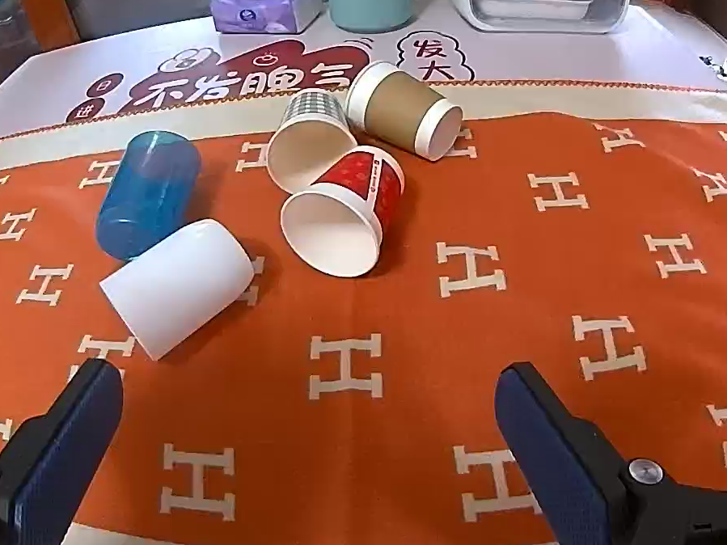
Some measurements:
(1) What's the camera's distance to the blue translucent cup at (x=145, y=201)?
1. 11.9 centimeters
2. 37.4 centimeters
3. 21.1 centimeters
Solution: 2
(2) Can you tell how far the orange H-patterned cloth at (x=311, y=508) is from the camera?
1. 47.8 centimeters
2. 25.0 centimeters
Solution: 2
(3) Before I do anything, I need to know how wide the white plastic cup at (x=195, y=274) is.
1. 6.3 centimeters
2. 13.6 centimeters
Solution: 1
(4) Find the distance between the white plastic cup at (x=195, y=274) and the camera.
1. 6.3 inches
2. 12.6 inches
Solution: 2
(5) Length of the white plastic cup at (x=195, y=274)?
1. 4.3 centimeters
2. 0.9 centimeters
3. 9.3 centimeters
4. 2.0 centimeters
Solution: 3
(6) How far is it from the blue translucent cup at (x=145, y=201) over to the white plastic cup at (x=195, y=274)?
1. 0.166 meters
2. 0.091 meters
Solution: 2
